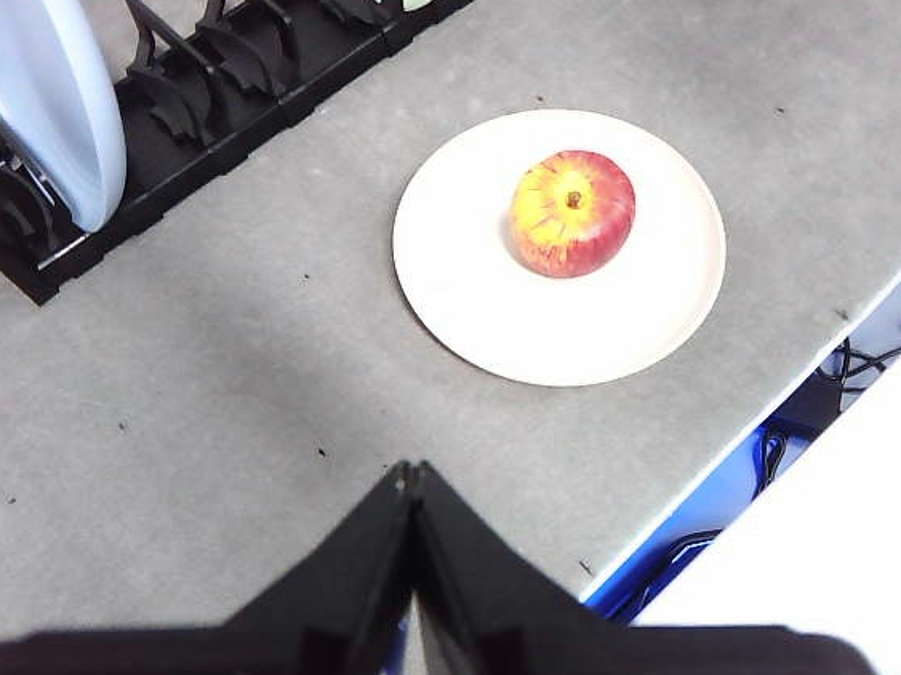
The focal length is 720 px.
Q: If you need the shorter item, which of the apple or the plate at <530, 328> should you not choose? Return JSON.
A: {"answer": "the plate"}
Q: If claim one is that the plate at <530, 328> is narrower than the apple and claim two is that the plate at <530, 328> is wider than the apple, which is mistaken, claim one or claim two? Return JSON.
A: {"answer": "claim one"}
